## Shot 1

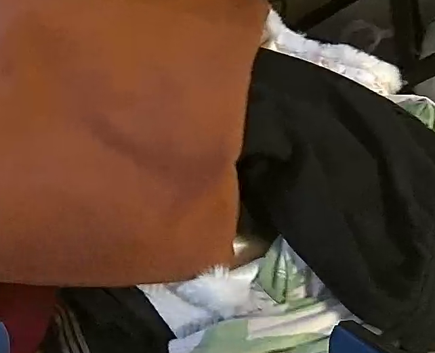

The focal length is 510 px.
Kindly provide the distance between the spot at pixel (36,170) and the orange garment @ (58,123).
Around 4.8 centimeters.
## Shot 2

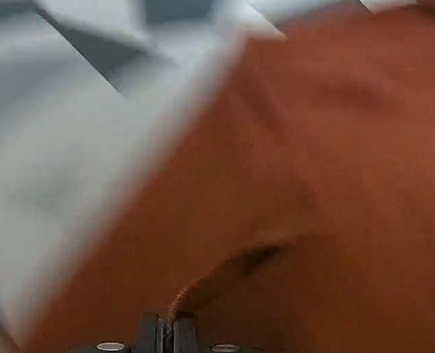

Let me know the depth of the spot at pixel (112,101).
Around 33.4 centimeters.
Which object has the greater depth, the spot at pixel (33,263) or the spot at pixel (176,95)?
The spot at pixel (176,95).
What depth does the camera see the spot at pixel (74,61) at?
Around 36.4 centimeters.
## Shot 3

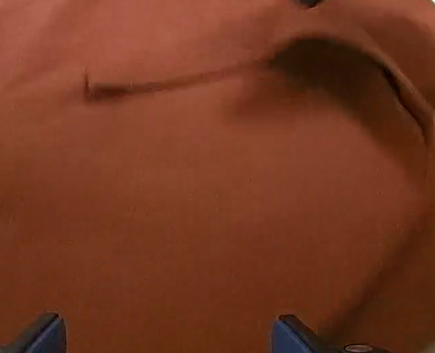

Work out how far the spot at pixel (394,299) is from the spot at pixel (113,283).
Around 12.4 centimeters.
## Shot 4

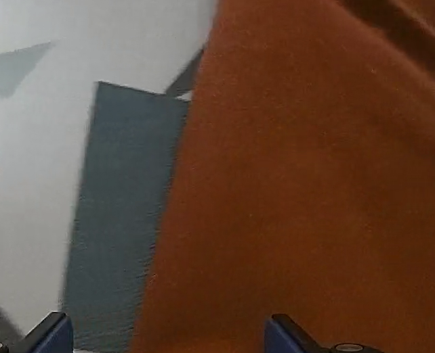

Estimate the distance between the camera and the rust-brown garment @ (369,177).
Around 24.7 centimeters.
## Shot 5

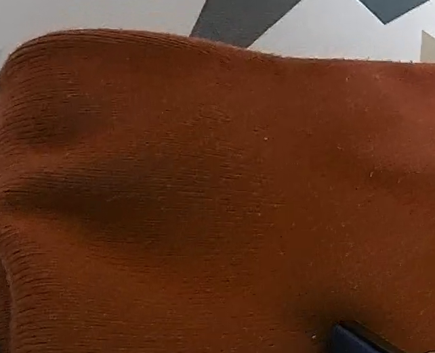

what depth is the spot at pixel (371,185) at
Around 18.0 centimeters.
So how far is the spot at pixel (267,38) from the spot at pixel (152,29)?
Around 5.4 centimeters.
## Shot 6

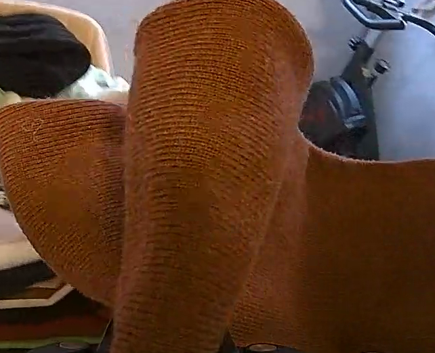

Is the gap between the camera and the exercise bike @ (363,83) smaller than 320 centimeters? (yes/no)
Yes.
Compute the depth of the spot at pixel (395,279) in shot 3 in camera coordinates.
Around 21.5 centimeters.
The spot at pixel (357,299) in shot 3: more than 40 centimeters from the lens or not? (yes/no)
No.
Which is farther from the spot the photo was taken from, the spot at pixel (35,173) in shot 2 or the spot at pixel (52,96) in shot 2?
The spot at pixel (52,96) in shot 2.
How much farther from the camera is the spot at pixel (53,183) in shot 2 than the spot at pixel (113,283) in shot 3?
6.2 centimeters.
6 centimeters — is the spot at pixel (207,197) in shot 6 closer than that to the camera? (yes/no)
No.
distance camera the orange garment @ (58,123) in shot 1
Around 44.8 centimeters.
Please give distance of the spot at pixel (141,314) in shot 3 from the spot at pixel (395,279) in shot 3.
Around 11.3 centimeters.
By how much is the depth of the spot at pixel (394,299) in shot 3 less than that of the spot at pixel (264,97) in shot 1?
29.3 centimeters.
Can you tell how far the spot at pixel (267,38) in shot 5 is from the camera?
Around 23.7 centimeters.
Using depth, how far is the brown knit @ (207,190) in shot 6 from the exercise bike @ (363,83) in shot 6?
Around 169.1 centimeters.
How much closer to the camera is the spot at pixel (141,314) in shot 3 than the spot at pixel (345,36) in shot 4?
10.2 centimeters.
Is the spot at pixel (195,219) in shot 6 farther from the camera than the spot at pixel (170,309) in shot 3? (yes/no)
No.
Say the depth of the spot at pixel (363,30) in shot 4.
Around 32.7 centimeters.
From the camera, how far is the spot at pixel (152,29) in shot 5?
Around 22.5 centimeters.
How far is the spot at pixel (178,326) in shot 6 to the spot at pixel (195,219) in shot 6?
Around 2.1 centimeters.
